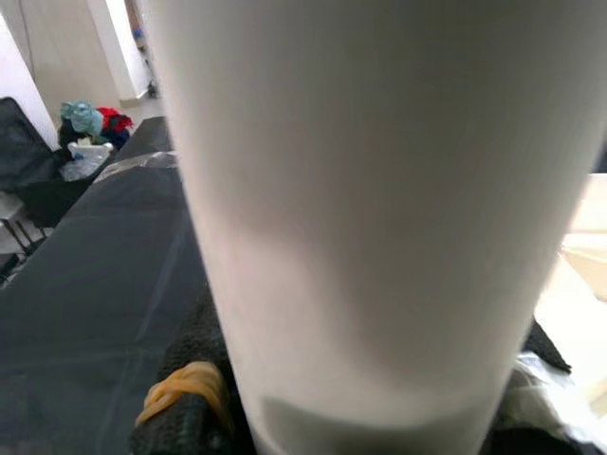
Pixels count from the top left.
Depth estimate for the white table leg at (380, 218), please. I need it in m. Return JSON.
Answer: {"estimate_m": 0.06}
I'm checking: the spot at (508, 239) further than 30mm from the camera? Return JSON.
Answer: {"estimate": true}
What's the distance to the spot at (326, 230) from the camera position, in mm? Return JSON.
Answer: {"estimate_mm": 57}
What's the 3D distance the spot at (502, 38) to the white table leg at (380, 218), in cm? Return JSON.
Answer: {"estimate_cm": 3}
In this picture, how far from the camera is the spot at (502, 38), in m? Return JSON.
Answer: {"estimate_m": 0.05}
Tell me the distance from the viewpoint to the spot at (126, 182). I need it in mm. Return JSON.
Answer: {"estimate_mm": 498}
